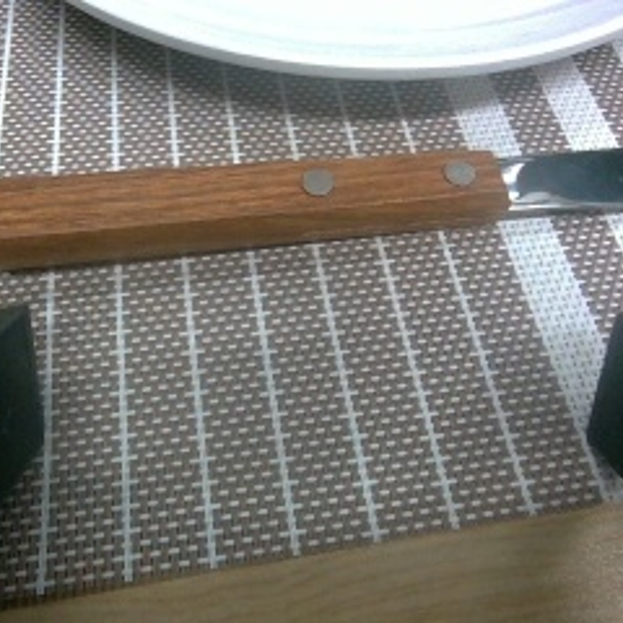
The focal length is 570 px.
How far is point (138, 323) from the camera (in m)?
0.104
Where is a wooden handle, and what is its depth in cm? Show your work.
Pixel: (154, 214)
Edge pixels: (237, 166), (243, 247)
Apparent size = √((243 - 237)² + (247 - 166)²) = 81 px
Actual size ≈ 1.5 cm
Depth = focal length × actual size / apparent size = 570 × 1.5 / 81 = 10.6 cm
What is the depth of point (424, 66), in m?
0.109
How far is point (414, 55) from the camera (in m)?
0.112
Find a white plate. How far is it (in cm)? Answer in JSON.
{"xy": [377, 40], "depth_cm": 12.3}
